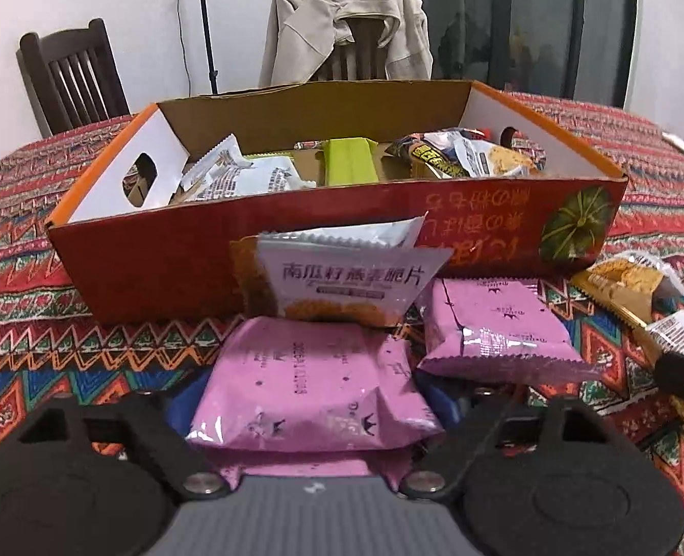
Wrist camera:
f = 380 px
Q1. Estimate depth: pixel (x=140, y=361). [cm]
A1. 17.0 centimeters.

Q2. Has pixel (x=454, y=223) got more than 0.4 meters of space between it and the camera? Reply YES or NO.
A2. NO.

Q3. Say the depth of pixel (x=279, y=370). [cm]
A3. 12.8 centimeters.

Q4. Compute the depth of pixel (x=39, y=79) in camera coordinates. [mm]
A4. 517 millimeters.

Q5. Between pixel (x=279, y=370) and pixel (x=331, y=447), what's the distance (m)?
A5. 0.032 meters.

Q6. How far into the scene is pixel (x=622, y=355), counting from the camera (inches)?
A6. 6.7 inches.

